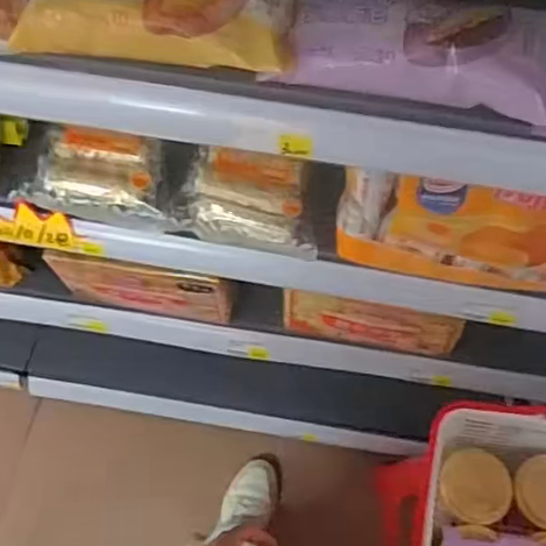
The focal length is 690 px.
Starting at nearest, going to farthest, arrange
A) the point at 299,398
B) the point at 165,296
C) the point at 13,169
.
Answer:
1. the point at 13,169
2. the point at 165,296
3. the point at 299,398

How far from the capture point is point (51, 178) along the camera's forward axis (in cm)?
73.1

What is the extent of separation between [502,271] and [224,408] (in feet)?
2.436

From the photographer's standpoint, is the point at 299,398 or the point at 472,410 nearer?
the point at 472,410

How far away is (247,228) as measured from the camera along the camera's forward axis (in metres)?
0.712

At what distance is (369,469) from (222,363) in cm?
33.0

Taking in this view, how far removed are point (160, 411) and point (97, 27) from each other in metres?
0.934

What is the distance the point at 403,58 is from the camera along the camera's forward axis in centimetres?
46.7

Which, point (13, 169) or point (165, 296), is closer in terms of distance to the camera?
point (13, 169)

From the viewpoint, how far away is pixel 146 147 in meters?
0.734

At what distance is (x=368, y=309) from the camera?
83.7cm

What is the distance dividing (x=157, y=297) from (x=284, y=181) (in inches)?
11.89

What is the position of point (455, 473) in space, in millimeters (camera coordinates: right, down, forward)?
(213, 228, 813)

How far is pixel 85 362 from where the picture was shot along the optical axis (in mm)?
1285

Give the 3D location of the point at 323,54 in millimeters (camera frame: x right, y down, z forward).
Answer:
(36, -157, 479)

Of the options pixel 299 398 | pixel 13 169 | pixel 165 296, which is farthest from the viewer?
pixel 299 398

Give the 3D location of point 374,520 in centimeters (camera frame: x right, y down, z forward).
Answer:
(18.5, 44.0, 128.2)

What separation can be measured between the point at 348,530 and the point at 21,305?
27.80 inches

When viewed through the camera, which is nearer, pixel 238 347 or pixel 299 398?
pixel 238 347

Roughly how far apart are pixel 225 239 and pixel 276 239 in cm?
5.3

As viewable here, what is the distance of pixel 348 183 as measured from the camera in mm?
637

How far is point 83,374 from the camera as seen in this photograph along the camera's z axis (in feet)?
4.244

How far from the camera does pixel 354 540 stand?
4.232ft
